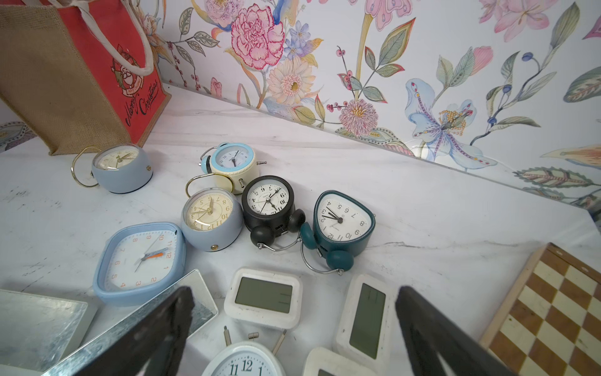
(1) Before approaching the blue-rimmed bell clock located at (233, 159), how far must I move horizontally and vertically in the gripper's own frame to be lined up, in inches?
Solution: 4.4 in left and 1.9 in down
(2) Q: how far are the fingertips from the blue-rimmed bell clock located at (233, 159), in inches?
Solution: 12.3 in
